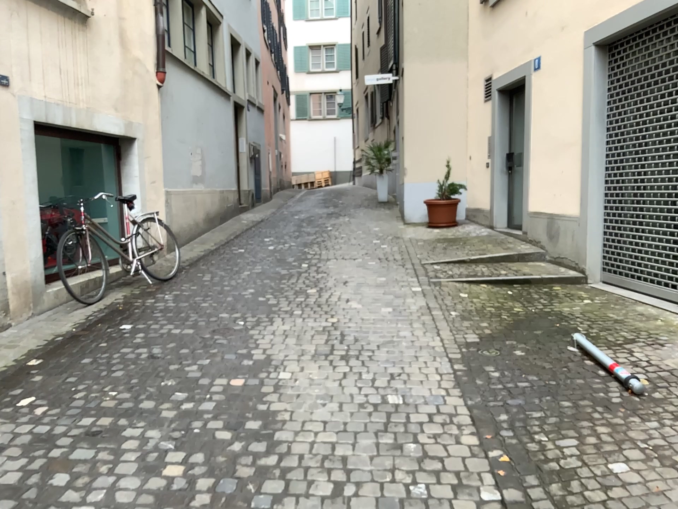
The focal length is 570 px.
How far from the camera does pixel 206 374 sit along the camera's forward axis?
3531mm

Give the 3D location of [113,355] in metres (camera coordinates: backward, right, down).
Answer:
(-3.87, -1.50, 0.69)

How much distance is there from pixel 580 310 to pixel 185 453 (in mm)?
3554

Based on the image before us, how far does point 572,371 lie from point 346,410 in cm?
143

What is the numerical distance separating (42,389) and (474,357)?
2.67m

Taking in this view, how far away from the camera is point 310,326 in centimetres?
442

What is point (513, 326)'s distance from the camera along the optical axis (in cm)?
439

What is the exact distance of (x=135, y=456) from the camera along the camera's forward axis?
2594 mm

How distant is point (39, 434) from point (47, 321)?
2.14m

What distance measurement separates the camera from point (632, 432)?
266cm

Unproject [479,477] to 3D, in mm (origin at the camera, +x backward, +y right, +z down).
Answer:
(-2406, 620, 944)

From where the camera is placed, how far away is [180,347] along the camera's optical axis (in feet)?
13.1

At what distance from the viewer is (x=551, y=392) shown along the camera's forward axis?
3.14m

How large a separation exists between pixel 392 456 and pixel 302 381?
943 mm

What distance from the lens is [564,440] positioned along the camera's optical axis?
2.63m

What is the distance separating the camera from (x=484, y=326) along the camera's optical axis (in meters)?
4.41

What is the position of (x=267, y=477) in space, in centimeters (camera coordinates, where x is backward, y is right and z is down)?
(-244, -28, 96)
